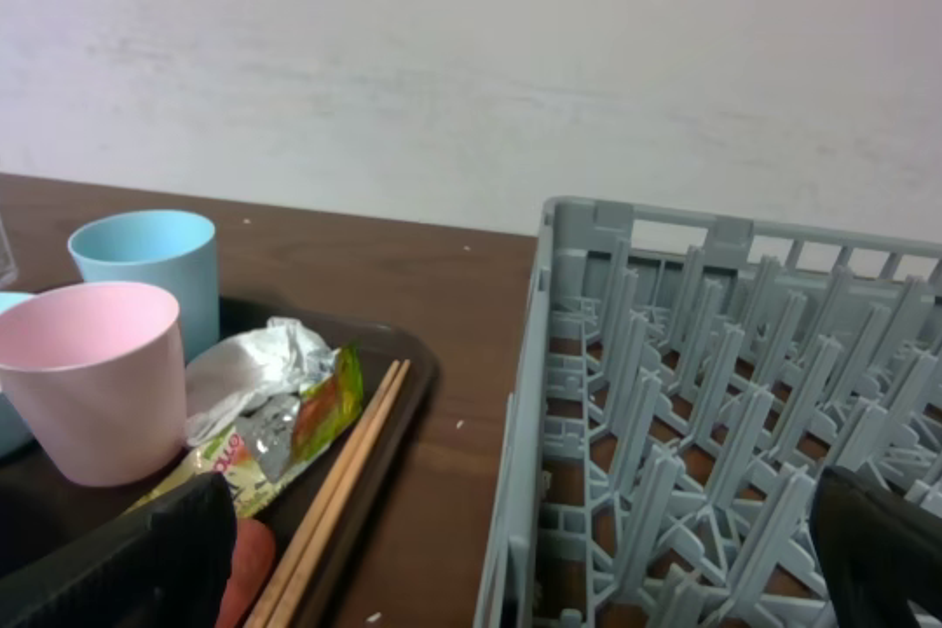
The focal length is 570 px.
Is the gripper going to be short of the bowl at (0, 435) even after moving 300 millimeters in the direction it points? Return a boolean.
False

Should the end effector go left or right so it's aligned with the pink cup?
Left.

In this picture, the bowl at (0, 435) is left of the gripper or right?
Left.

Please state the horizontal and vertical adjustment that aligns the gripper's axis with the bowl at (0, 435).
Left by 257 millimeters, down by 98 millimeters.

